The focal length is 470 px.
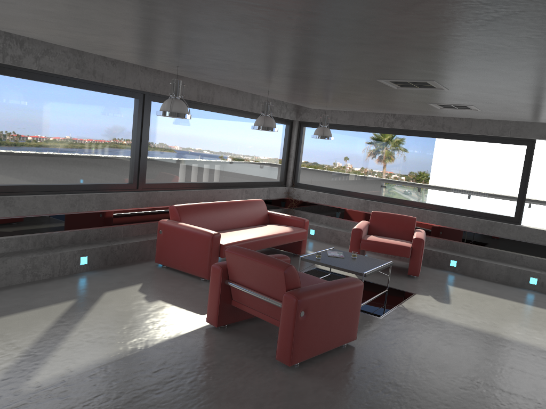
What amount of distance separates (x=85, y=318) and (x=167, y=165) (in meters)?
3.49

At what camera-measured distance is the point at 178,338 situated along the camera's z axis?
4.46 metres

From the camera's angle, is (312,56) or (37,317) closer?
(312,56)

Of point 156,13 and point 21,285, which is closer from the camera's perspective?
point 156,13

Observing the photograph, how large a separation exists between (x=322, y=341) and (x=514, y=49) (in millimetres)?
2804

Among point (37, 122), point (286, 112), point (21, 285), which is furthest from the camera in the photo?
point (286, 112)

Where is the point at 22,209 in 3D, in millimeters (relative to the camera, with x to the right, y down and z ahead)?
(-2997, 54, 5649)

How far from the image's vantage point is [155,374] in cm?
376

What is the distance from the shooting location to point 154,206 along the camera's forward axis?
7.40 m

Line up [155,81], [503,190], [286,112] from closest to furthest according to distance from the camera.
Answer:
[155,81], [503,190], [286,112]

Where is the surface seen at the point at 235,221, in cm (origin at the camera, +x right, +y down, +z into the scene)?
(-61, 27, 774)

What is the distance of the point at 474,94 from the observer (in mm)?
4924

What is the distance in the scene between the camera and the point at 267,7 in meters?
2.58

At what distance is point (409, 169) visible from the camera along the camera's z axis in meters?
9.33

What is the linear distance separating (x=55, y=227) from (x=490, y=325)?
18.3ft

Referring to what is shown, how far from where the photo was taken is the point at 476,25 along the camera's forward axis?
2.48 meters

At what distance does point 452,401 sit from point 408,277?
3.93m

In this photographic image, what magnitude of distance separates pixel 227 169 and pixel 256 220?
4.41ft

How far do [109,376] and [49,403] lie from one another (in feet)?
1.64

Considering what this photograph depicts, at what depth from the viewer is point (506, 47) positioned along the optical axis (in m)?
2.86

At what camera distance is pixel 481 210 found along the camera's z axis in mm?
8634

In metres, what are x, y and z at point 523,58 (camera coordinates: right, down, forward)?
(1.65, -0.96, 3.11)

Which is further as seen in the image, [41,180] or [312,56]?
[41,180]
